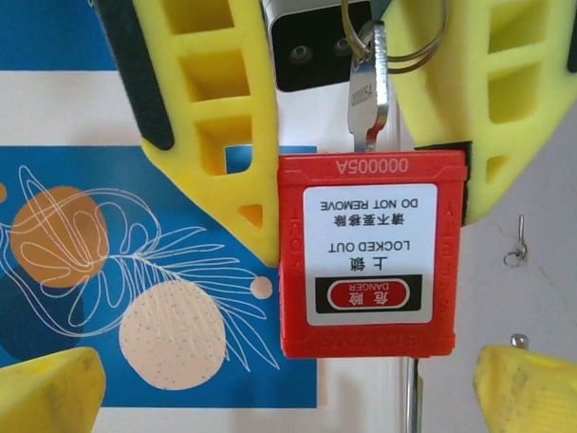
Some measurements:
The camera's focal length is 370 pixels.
- For the small metal pin at (515, 256) to stay on its side of the gripper but get farther away, must it move left or right in the camera's view?
a. right b. left
- a
- In a horizontally flipped copy of this photo, is the small metal pin at (515, 256) to the left or right of the silver key at (368, 85)?
a. right b. left
- b
- With two side-by-side cameras at this spot, which would have the smaller pixel offset between views: the small metal pin at (515, 256) or the silver key at (368, 85)?
a. the silver key b. the small metal pin
- b
- Reading the image from its top edge downward, does the small metal pin at (515, 256) come before the silver key at (368, 85)?
a. yes b. no
- b
